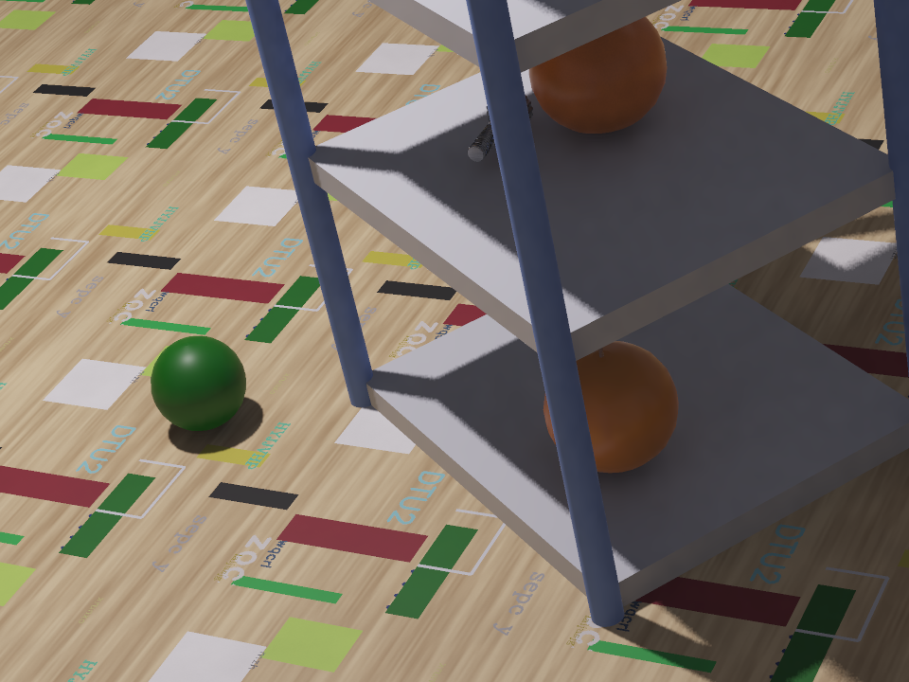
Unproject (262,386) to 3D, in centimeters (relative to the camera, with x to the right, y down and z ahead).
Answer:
(-11.7, 2.8, 138.6)

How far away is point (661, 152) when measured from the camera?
1185mm

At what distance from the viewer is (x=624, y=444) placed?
46.70 inches

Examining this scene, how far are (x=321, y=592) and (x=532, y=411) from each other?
0.166m

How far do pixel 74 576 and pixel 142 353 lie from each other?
218mm

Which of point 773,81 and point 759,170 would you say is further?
point 773,81

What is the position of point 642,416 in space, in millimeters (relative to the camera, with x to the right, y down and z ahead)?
(98, 39, 1183)

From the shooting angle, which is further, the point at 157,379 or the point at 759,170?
the point at 157,379

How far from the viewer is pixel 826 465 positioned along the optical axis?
1194 millimetres

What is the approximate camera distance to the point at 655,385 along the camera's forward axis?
3.903 ft

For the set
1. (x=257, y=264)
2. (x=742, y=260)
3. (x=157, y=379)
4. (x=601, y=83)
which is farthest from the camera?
(x=257, y=264)

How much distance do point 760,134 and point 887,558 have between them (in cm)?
22.8

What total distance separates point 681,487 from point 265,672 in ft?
0.784

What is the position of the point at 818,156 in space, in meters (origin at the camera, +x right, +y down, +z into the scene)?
(0.185, -0.094, 1.152)

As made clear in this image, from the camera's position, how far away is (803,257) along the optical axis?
139.2 centimetres

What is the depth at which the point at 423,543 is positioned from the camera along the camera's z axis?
1.230m

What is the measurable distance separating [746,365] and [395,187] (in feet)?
0.757

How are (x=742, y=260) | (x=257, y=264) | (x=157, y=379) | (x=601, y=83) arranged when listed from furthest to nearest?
(x=257, y=264) → (x=157, y=379) → (x=601, y=83) → (x=742, y=260)

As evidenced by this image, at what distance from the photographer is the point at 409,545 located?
1.231m

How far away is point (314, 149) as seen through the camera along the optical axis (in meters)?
1.257

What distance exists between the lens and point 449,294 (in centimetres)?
143.3

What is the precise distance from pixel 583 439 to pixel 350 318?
0.879 ft
